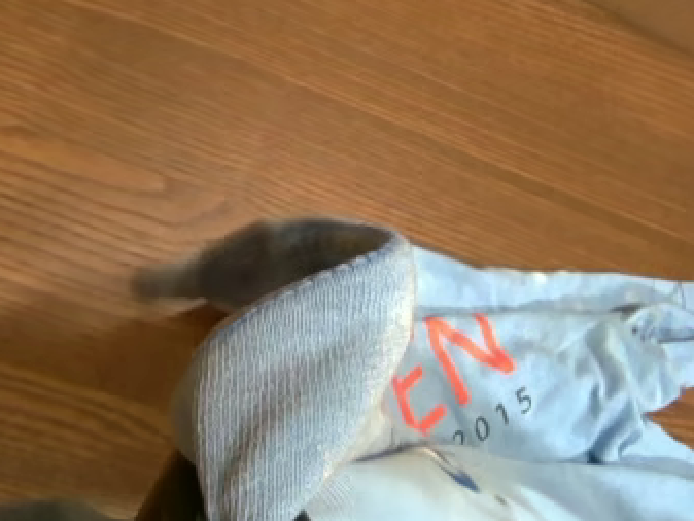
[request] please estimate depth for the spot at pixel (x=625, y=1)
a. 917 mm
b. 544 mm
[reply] b. 544 mm
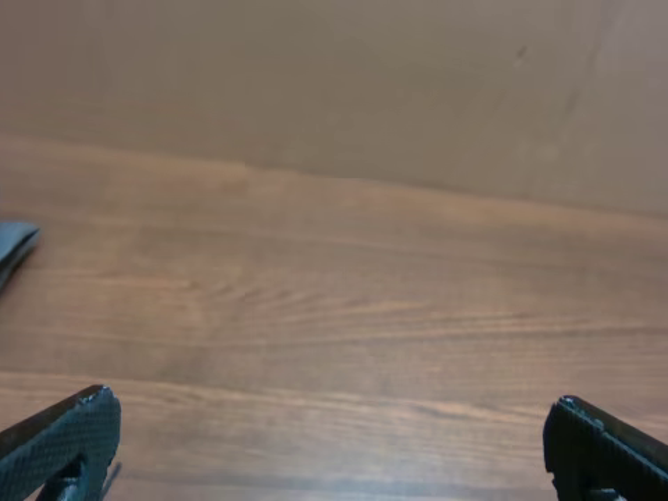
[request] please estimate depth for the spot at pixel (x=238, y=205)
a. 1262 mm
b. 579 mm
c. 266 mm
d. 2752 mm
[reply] b. 579 mm
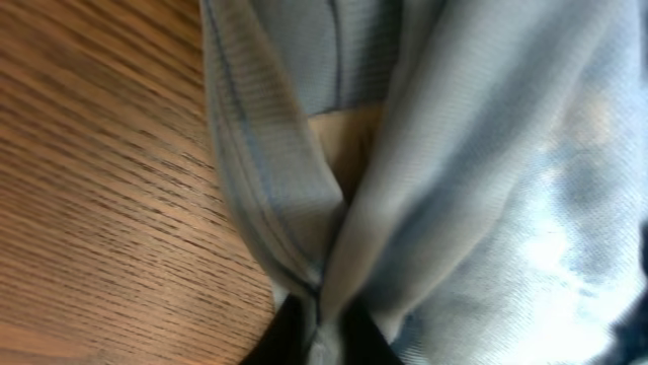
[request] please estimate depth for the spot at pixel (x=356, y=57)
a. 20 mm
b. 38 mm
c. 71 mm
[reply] c. 71 mm
